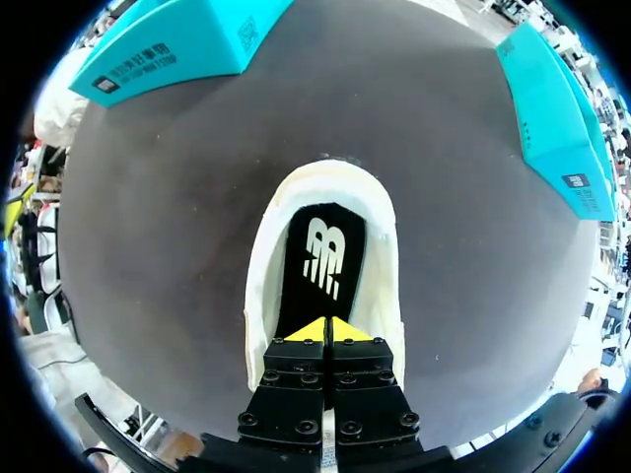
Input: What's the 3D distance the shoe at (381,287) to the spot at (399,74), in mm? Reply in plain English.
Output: I get 246 millimetres.
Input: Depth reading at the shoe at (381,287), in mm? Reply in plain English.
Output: Somewhere near 110 millimetres.
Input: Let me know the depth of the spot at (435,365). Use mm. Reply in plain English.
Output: About 212 millimetres.
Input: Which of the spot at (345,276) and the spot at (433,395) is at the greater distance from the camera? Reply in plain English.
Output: That's the spot at (433,395).
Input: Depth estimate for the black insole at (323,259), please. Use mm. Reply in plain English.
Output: 151 millimetres, roughly.
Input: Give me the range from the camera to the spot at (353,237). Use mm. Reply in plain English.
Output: It's roughly 143 millimetres from the lens.
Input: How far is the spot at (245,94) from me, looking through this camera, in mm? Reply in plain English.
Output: About 175 millimetres from the camera.
